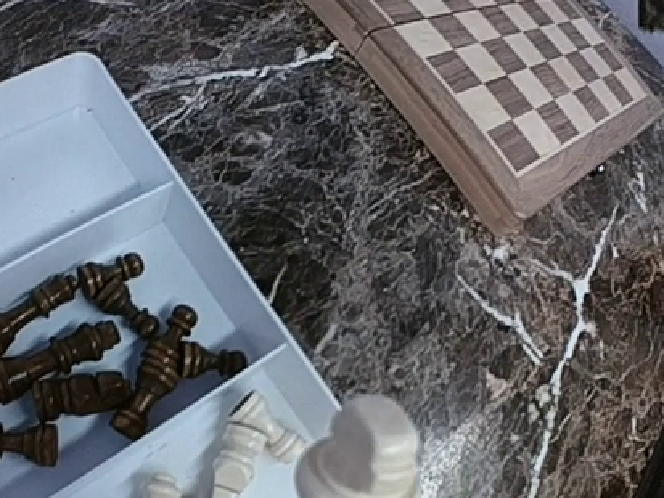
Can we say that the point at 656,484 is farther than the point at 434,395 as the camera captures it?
Yes

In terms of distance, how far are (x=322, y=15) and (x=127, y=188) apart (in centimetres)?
18.1

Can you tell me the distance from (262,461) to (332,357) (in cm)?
5.9

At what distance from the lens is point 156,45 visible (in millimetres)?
287

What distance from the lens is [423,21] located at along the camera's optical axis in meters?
0.344

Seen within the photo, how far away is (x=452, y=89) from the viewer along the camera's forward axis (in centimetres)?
32.3

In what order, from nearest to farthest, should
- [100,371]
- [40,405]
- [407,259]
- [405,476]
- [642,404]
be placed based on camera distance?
1. [405,476]
2. [40,405]
3. [100,371]
4. [407,259]
5. [642,404]

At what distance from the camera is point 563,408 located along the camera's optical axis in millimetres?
286

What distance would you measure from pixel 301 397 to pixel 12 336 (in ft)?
0.387

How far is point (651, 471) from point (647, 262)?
0.156 meters

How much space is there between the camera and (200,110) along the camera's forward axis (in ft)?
0.913

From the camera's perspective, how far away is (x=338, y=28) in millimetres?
335

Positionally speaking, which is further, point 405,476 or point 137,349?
point 137,349

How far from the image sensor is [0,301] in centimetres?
19.1

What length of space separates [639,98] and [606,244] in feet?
0.563

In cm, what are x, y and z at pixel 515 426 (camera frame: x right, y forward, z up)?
(9.7, 26.8, -9.1)

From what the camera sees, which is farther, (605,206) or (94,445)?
(605,206)

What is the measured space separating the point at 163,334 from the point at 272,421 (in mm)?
56

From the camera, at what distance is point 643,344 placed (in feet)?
1.103

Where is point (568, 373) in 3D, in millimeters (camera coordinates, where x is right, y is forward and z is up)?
(139, 297, -70)

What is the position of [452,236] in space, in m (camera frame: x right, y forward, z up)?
(0.067, 0.304, 0.007)

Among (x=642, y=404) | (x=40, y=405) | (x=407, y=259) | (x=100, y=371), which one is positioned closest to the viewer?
(x=40, y=405)

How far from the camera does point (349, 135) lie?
30.8 cm
